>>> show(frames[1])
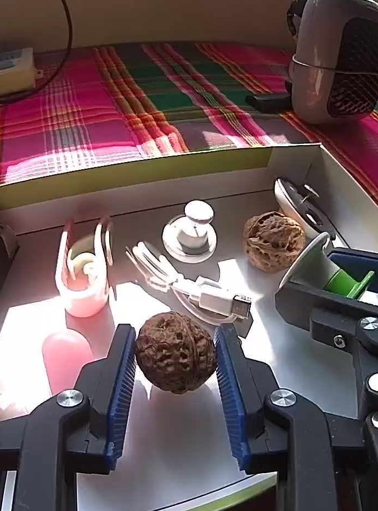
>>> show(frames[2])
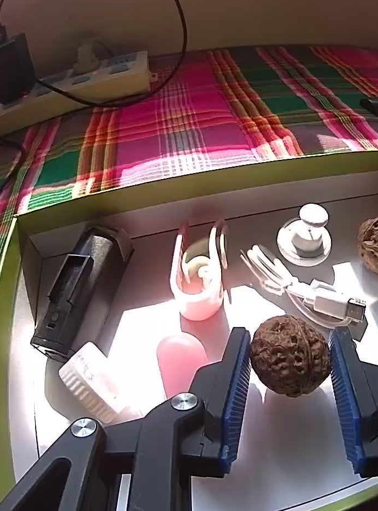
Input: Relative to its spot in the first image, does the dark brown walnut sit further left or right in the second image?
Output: Right
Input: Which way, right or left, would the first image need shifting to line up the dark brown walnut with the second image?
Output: Right
